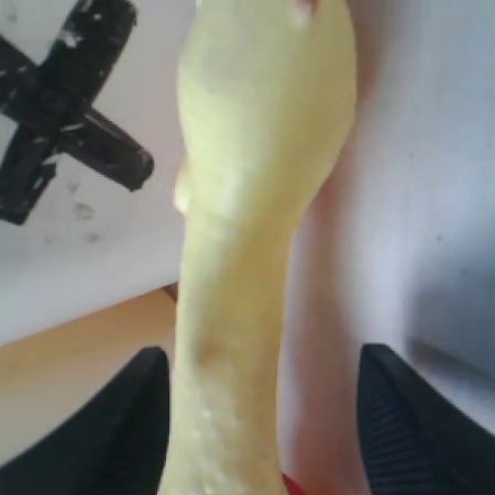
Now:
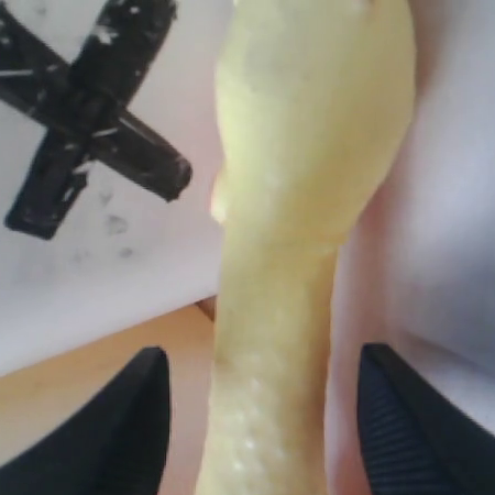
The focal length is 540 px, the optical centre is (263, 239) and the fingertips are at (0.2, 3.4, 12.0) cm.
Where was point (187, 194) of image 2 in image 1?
[149, 184]
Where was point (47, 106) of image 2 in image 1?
[18, 103]
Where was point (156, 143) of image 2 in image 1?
[120, 137]
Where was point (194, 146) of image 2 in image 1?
[155, 140]
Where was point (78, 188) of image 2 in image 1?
[48, 178]
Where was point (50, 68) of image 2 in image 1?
[20, 69]
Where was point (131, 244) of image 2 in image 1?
[97, 230]
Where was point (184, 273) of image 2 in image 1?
[148, 258]
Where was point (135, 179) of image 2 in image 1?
[101, 170]
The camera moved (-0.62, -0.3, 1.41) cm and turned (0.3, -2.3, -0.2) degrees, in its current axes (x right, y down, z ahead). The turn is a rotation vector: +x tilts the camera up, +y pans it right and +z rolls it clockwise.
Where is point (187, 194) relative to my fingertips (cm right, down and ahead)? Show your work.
Match in image 1: (149, 184)
Lens distortion: small, but there's too little parallax to triangulate reliably
Depth ≈ 13.8 cm
Right of the camera = (x - centre x) × depth / focal length = (187 - 263) × 13.8 / 540 = -1.9 cm
Down from the camera = (y - centre y) × depth / focal length = (194 - 239) × 13.8 / 540 = -1.1 cm
Offset = (right, down, depth) - fingertips = (-1.9, -1.1, 13.8) - (0.2, 3.4, 12.0) = (-2.1, -4.5, 1.8) cm
Would closing now pinch that exact spot? no
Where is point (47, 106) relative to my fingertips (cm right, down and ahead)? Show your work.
Match in image 1: (18, 103)
Lens distortion: small
Without the rotation = (18, 103) rotated by (-0.3, 2.3, 0.2) degrees = (44, 107)
Disparity in x = 44 - 47 = -3 px, too small to triangulate
Depth ≈ 11.0 cm
Right of the camera = (x - centre x) × depth / focal length = (47 - 263) × 11.0 / 540 = -4.4 cm
Down from the camera = (y - centre y) × depth / focal length = (106 - 239) × 11.0 / 540 = -2.7 cm
Offset = (right, down, depth) - fingertips = (-4.4, -2.7, 11.0) - (0.2, 3.4, 12.0) = (-4.6, -6.1, -1.0) cm
Would closing now pinch that exact spot? no
